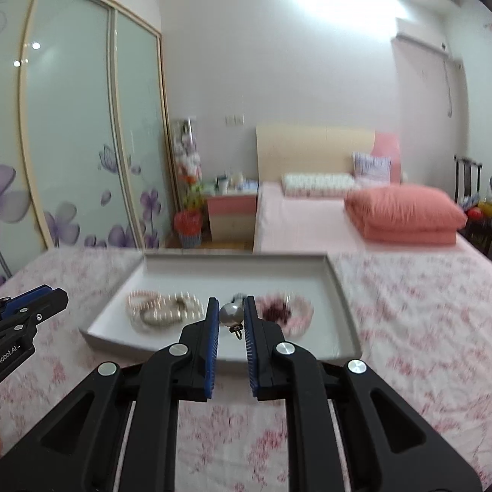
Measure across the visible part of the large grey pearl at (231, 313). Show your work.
True size ≈ 1.4 cm
Endpoints: (231, 302), (231, 327)
Size in the image = 327 - 302 = 25 px
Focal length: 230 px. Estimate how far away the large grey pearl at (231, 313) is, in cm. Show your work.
Distance = focal length · true size / size in the image = 230 · 1.4 / 25 = 12.9 cm
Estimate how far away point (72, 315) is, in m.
0.31
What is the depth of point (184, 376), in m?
0.07
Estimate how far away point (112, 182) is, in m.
1.40
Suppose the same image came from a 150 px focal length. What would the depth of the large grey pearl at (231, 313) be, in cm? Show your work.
Distance = focal length · true size / size in the image = 150 · 1.4 / 25 = 8.4 cm
